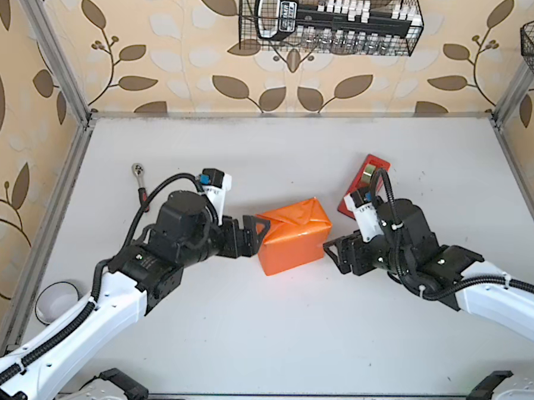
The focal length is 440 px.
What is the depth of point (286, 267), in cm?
93.6
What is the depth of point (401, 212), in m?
0.660
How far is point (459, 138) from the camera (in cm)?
118.5
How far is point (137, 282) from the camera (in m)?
0.563
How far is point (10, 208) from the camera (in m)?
0.942
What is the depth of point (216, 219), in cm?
69.5
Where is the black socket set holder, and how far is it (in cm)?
(278, 12), 85.2 cm
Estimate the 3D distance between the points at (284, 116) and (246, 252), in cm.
61.9
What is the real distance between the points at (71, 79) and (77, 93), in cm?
5.0
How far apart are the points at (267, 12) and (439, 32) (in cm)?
45.2
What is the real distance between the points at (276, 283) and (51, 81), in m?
0.766
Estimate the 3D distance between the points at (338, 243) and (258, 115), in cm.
58.9
